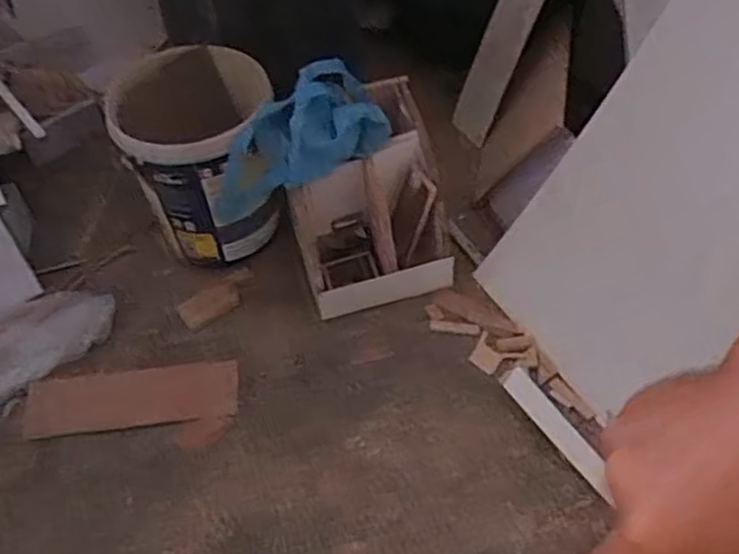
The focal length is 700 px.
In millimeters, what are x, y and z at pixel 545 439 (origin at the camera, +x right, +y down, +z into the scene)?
(314, 290, 1253)

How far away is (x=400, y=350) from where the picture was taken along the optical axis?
1377 mm

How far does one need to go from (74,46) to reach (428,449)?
132.9 cm

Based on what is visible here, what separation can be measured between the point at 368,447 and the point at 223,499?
0.267m

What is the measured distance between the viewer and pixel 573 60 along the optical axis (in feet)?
5.467

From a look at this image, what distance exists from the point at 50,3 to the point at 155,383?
0.964 metres

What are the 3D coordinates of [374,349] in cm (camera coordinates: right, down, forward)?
(0.9, 14.4, 138.5)

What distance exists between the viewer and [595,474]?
1.181 m

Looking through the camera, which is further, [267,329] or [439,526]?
[267,329]

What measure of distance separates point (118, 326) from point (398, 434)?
1.996 ft

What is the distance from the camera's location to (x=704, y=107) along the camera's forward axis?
4.082ft

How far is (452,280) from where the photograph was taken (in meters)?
1.455

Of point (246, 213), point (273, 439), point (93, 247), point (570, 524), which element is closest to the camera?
point (570, 524)

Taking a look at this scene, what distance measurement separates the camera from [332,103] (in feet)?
4.132

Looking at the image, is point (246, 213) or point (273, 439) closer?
point (273, 439)

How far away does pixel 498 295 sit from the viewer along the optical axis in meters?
1.448

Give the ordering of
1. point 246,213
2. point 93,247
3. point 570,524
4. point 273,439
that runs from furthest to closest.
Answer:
point 93,247, point 246,213, point 273,439, point 570,524

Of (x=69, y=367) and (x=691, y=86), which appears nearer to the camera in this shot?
(x=691, y=86)

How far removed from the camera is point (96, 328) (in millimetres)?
1409

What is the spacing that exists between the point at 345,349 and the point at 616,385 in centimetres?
51.8

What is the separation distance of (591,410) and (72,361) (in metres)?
0.992

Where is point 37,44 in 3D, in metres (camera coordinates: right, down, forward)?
(-0.802, -0.561, 1.692)

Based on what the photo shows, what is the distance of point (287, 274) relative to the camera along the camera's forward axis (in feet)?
4.967
